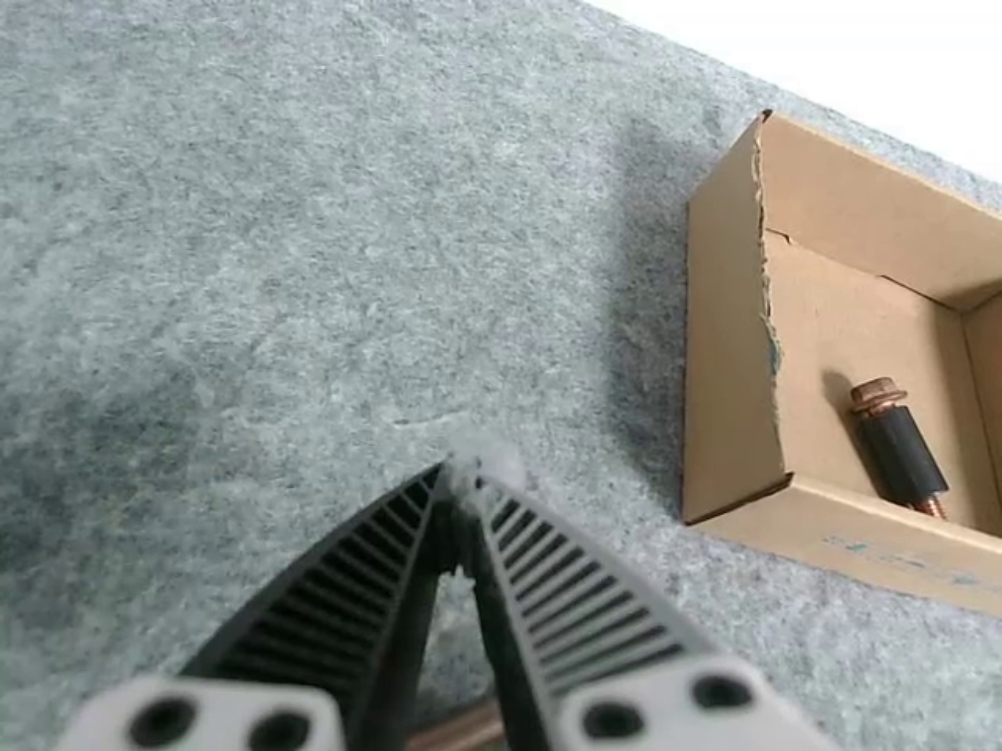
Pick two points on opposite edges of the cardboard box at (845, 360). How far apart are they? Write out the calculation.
True span ≈ 15.6 cm
Endpoints: (842, 571), (850, 149)
Apparent span = √((850 − 842)² + (571 − 149)²) = 422 px
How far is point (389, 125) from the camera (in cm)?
26.2
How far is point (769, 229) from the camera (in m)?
0.307
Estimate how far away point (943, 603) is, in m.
0.253
